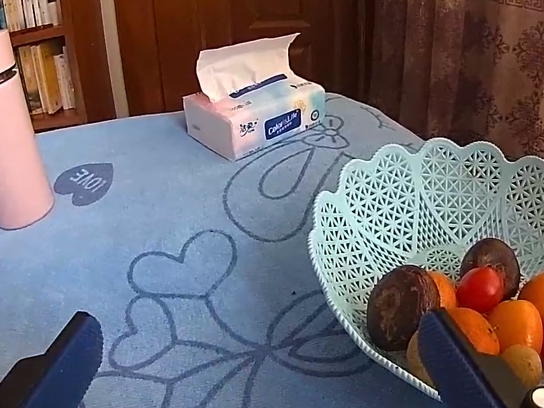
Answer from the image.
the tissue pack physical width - 14.5 cm.
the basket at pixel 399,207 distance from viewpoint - 28.2 cm.
